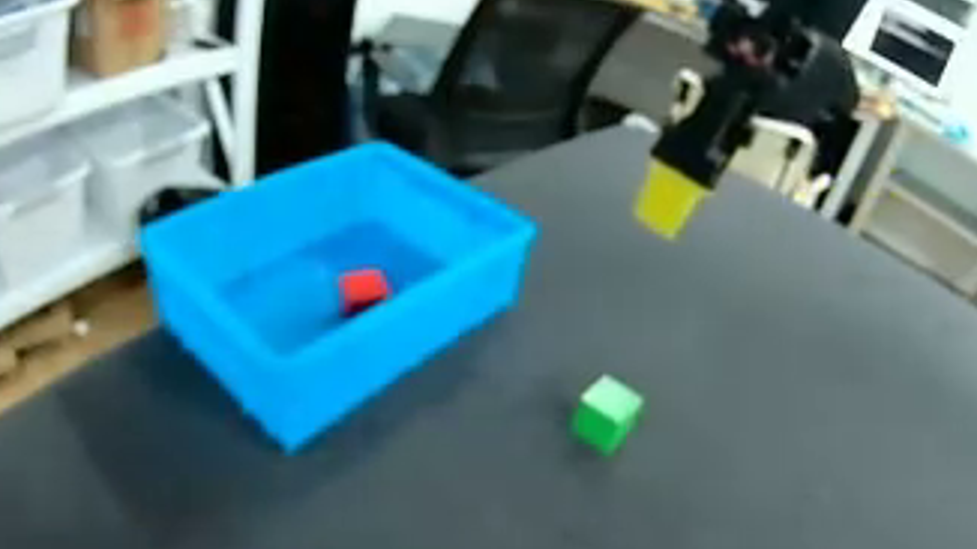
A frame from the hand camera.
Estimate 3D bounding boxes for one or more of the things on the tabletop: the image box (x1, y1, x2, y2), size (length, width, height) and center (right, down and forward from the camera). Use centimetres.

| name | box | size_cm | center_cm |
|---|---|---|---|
| green cube | [572, 375, 644, 456] | [3.5, 3.1, 2.8] | [7.5, 9.1, 38.6] |

